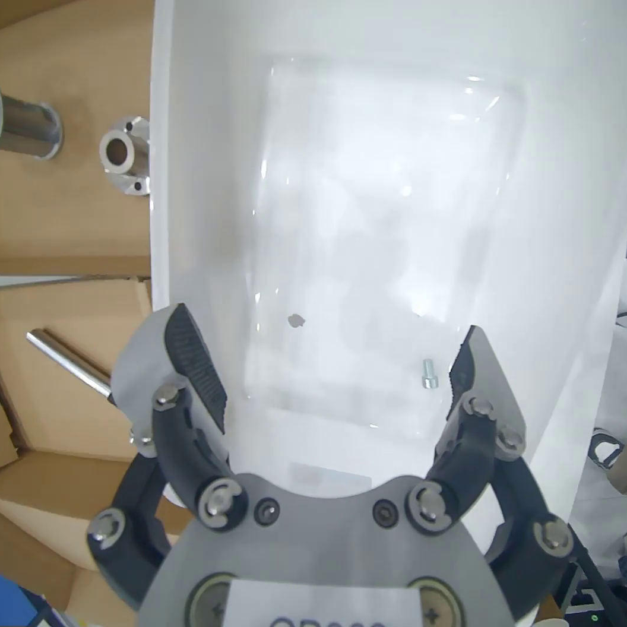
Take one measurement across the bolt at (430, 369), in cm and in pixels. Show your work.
Actual span ≈ 2.6 cm
Opposite edges: (430, 358), (430, 389)
Apparent span = 389 - 358 = 31 px
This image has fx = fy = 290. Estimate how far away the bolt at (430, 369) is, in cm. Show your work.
Distance from the camera = focal length × actual span / apparent span = 290 × 2.6 / 31 = 24.3 cm
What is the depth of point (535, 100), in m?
0.162
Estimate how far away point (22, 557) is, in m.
0.311
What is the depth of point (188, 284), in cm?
15.1
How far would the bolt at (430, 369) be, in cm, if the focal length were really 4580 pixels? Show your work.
Distance from the camera = focal length × actual span / apparent span = 4580 × 2.6 / 31 = 384.1 cm
